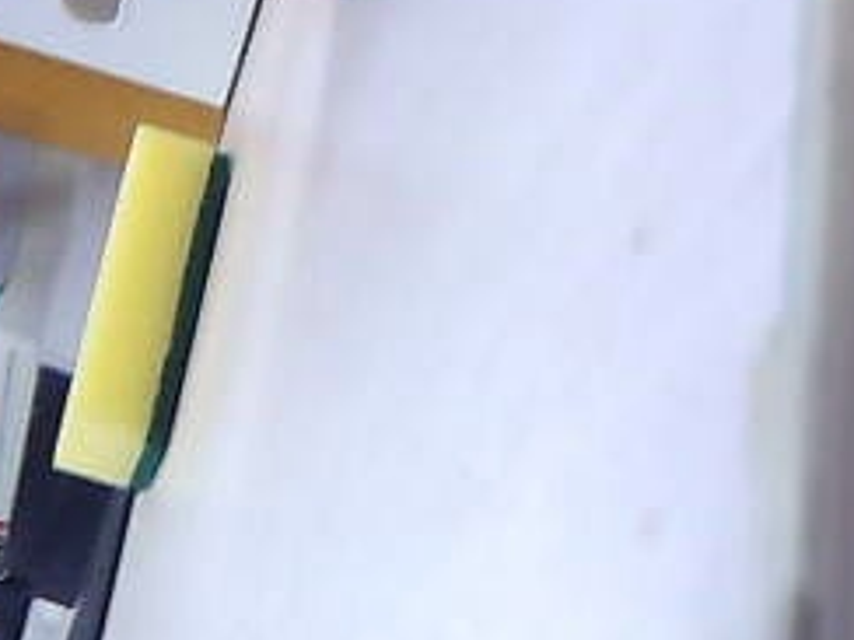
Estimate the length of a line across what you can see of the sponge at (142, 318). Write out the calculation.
Real size ≈ 11.3 cm
Endpoints: (102, 479), (188, 137)
Size in pixels = √((188 - 102)² + (479 - 137)²) = 353 px
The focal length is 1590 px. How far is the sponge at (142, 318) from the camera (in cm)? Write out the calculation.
Depth = focal length · real size / size in pixels = 1590 · 11.3 / 353 = 50.9 cm
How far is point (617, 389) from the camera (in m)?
0.092
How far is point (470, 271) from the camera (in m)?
0.138
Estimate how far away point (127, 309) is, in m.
0.499
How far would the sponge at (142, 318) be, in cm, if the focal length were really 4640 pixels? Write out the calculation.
Depth = focal length · real size / size in pixels = 4640 · 11.3 / 353 = 148.5 cm
